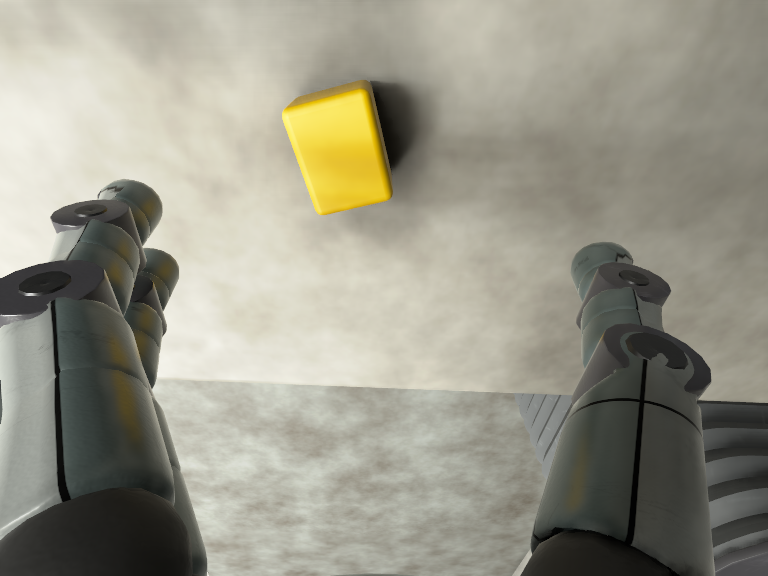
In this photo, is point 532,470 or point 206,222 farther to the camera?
point 532,470

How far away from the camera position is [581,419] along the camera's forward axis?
69mm

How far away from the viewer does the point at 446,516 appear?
2.231 meters

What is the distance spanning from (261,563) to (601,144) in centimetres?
318.3

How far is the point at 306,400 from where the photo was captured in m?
1.625

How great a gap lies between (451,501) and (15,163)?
2369 mm

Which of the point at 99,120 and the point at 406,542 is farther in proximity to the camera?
the point at 406,542

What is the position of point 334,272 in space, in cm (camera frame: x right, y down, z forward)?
(-3.1, -1.0, 24.4)

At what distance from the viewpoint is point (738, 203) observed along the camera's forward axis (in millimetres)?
221

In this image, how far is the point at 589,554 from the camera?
48mm

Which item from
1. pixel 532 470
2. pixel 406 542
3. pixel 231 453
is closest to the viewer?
pixel 231 453

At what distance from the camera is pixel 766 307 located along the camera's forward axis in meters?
0.266

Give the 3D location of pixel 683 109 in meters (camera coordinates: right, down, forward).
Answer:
(0.150, -0.089, 0.192)

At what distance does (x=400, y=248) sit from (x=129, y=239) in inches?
6.30

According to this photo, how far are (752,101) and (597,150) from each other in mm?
74

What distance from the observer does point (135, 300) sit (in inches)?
4.04

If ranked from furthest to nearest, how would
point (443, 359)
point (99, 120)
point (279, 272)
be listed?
1. point (443, 359)
2. point (279, 272)
3. point (99, 120)

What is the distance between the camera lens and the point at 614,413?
0.216ft

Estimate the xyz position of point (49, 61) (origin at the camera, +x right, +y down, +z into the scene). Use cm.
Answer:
(-15.3, -10.4, 17.6)

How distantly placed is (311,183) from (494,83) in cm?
10.0

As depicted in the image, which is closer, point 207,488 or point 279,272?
point 279,272

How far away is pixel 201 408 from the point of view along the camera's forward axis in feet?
5.394

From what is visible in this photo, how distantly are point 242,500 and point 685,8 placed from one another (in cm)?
247.9
